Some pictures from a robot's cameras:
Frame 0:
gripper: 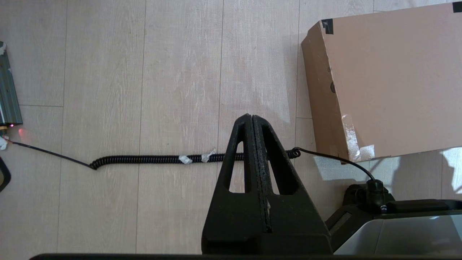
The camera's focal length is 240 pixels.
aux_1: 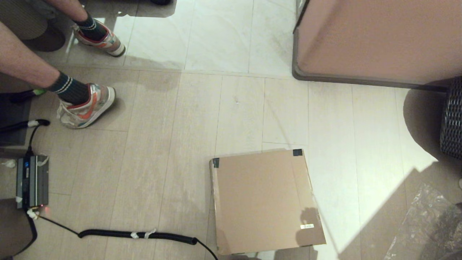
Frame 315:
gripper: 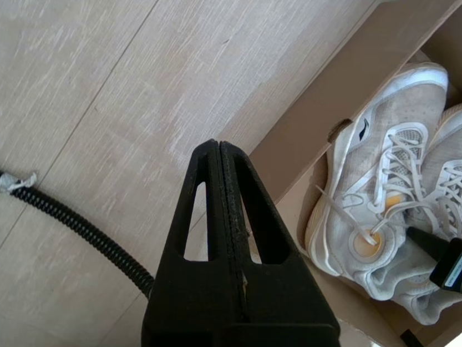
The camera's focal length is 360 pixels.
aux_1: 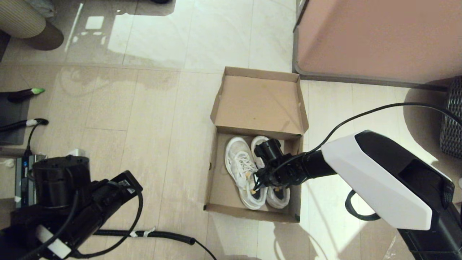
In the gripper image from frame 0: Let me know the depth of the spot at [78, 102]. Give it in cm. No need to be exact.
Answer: 55 cm from the camera.
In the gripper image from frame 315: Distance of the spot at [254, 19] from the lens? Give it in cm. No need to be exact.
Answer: Close to 43 cm.
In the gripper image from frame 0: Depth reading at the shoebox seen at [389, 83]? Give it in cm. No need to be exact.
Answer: The camera is 44 cm from the shoebox seen at [389, 83].
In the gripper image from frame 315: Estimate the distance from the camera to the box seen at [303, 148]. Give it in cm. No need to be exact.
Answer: 39 cm from the camera.
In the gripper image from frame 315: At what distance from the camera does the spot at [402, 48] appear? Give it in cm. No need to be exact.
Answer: 36 cm.
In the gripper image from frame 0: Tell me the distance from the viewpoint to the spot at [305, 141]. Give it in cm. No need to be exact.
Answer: I'd estimate 55 cm.
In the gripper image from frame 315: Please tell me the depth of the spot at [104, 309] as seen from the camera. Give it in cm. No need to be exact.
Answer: 50 cm, roughly.
